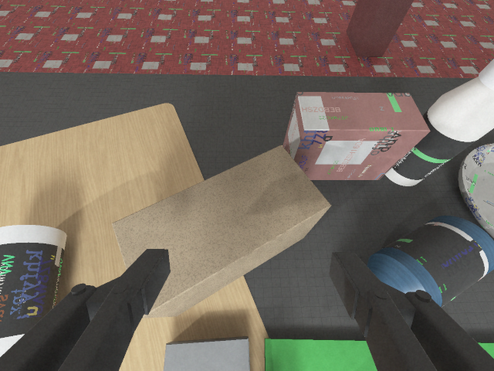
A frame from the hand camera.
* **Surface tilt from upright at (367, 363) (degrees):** 90°
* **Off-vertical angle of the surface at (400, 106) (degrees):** 90°
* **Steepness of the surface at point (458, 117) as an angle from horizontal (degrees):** 67°
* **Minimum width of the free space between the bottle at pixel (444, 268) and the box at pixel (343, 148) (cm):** 6.3 centimeters
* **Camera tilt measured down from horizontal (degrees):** 61°
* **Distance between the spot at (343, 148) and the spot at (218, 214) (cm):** 14.1 centimeters
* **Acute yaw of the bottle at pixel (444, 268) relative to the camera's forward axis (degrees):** 60°
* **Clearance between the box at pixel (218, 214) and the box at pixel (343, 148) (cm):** 2.5 centimeters
